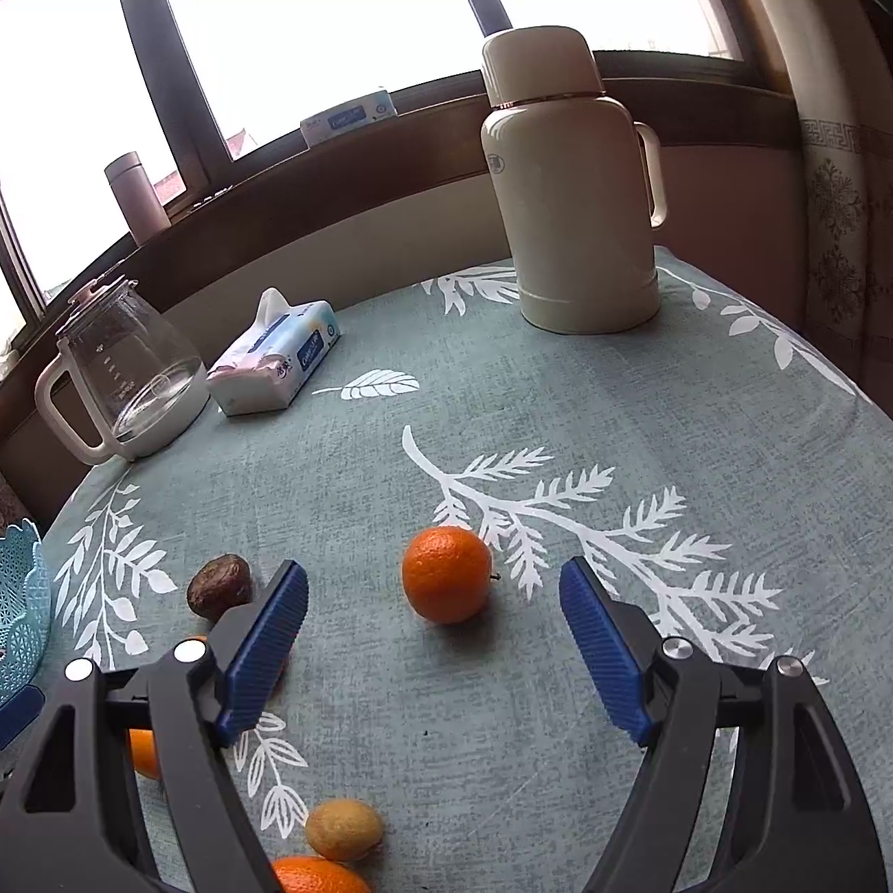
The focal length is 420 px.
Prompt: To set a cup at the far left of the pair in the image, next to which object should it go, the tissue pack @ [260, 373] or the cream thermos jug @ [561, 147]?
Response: the tissue pack

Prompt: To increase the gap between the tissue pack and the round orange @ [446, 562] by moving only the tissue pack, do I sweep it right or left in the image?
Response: left

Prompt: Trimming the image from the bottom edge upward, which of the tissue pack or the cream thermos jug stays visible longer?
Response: the cream thermos jug

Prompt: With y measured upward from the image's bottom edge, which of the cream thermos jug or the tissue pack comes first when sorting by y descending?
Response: the cream thermos jug

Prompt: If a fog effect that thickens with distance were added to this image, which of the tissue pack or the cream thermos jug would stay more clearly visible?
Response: the cream thermos jug

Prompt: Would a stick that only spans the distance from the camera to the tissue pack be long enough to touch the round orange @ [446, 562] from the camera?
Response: yes

